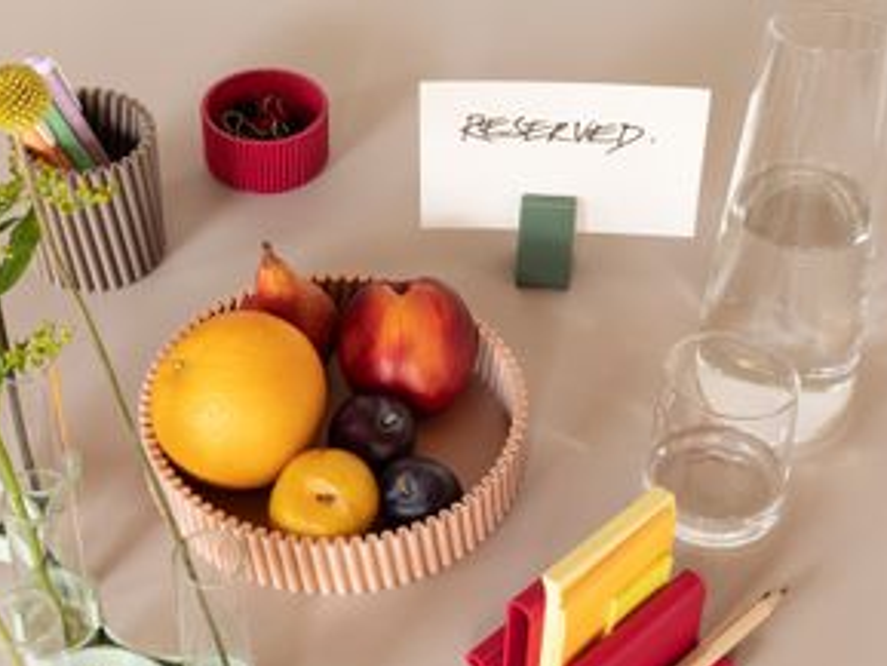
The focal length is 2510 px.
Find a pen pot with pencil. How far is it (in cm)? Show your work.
Location: (93, 182)
Edges: (53, 62), (118, 286)
Size in pixels = sqrt((118 - 53)^2 + (286 - 62)^2) = 233 px
True size ≈ 12.4 cm
Depth = focal length * true size / size in pixels = 2510 * 12.4 / 233 = 133.6 cm
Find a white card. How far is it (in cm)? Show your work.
Location: (563, 154)
Edges: (422, 148), (701, 158)
Size in pixels = sqrt((701 - 422)^2 + (158 - 148)^2) = 279 px
True size ≈ 14.5 cm
Depth = focal length * true size / size in pixels = 2510 * 14.5 / 279 = 130.4 cm
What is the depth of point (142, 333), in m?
1.345
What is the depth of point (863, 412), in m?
1.270
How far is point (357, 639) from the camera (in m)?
1.194
